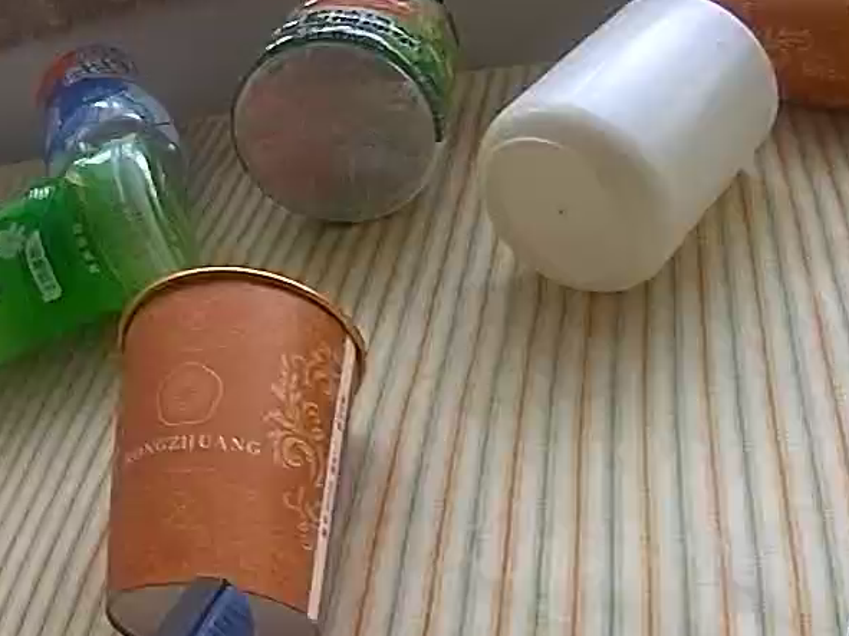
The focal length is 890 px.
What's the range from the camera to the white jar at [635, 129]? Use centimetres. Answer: 26.2 centimetres.
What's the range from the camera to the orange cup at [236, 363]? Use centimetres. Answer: 21.0 centimetres.
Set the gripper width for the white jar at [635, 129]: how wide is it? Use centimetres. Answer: About 6.8 centimetres.
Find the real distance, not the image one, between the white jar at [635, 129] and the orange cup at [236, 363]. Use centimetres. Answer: About 13.5 centimetres apart.
